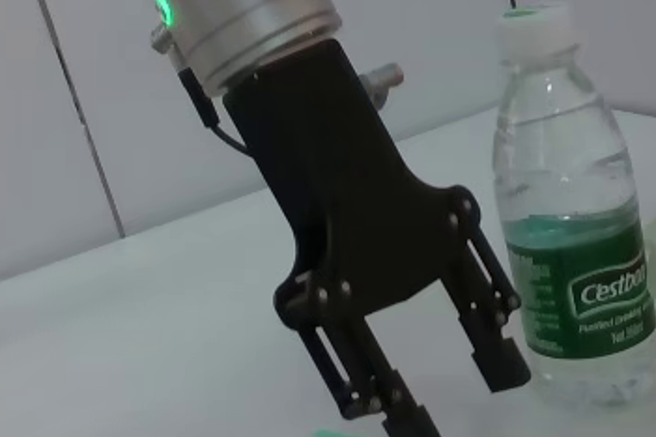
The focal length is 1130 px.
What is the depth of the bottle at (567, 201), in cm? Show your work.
True size ≈ 17.7 cm
Endpoints: (535, 7), (601, 405)
Apparent size = √((601 − 535)² + (405 − 7)²) = 403 px
Depth = focal length × true size ÷ apparent size = 1130 × 17.7 ÷ 403 = 49.6 cm
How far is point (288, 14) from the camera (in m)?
0.387
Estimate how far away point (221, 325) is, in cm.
71.3
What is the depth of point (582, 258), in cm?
47.2
